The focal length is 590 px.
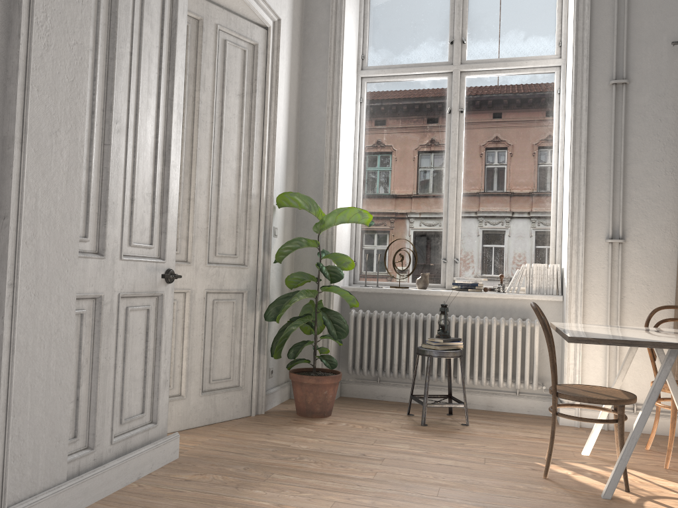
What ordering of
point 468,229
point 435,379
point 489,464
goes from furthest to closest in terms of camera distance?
point 468,229, point 435,379, point 489,464

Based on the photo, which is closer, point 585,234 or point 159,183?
point 159,183

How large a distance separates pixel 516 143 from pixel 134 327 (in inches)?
138

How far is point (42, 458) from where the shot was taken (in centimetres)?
227

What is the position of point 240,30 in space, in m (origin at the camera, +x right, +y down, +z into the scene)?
(-0.69, -1.59, 4.08)

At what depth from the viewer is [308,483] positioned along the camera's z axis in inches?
113

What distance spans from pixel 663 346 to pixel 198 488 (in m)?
2.23

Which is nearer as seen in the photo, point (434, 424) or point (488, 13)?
point (434, 424)

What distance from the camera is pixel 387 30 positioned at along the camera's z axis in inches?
209

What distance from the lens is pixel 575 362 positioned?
14.1 feet

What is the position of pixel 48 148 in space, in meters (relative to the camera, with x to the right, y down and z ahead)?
(-1.12, -0.43, 2.26)

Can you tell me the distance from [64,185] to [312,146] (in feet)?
9.16

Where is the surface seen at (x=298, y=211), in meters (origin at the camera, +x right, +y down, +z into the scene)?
(-0.34, -0.40, 4.92)

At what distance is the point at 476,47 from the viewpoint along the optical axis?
5088mm

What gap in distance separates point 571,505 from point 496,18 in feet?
13.1

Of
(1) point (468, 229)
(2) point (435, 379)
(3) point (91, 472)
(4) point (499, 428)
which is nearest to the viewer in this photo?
(3) point (91, 472)

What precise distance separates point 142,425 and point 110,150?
1.37 metres

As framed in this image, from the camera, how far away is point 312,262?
487 cm

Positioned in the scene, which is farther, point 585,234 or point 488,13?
point 488,13

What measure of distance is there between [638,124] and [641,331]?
1735 mm

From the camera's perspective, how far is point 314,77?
16.2 ft

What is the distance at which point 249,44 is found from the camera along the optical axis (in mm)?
4172

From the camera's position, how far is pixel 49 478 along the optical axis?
2313 millimetres
